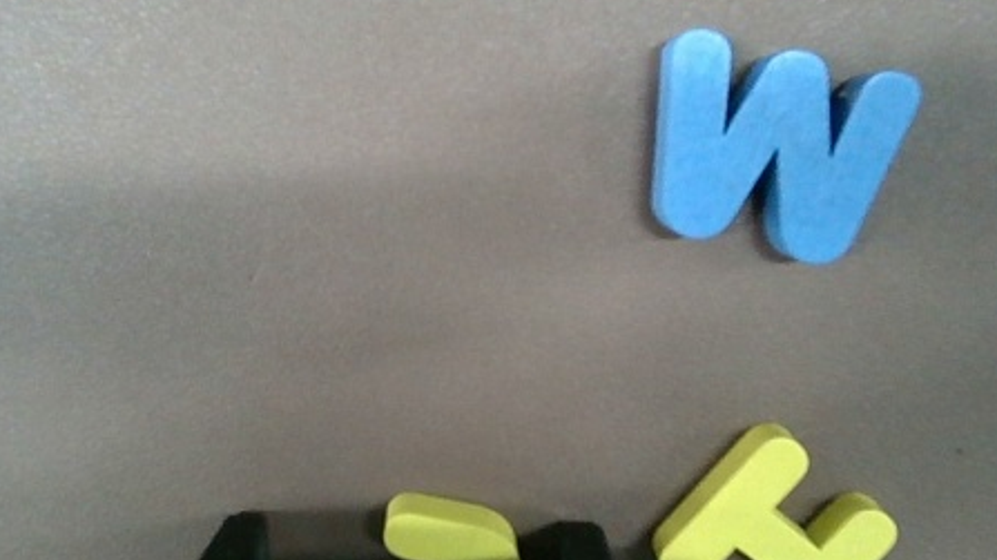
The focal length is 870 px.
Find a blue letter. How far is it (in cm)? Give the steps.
Pixel: (833, 146)
Edge pixels: (656, 124), (885, 175)
Apparent size = √((885 − 656)² + (175 − 124)²) = 235 px
Real size ≈ 3.6 cm
Depth = focal length × real size / apparent size = 870 × 3.6 / 235 = 13.3 cm
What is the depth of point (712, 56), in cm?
13.0
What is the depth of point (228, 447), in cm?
15.0
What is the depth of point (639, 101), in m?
0.138
